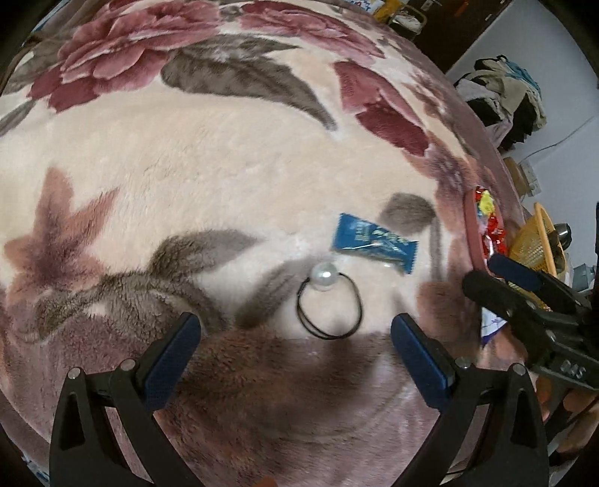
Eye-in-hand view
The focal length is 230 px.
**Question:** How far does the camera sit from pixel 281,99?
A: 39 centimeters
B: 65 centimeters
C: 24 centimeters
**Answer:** C

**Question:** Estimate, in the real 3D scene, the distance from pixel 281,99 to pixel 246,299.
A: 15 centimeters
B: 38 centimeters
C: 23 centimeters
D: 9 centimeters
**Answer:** C

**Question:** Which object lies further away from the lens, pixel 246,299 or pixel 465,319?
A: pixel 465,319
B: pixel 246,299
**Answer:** A

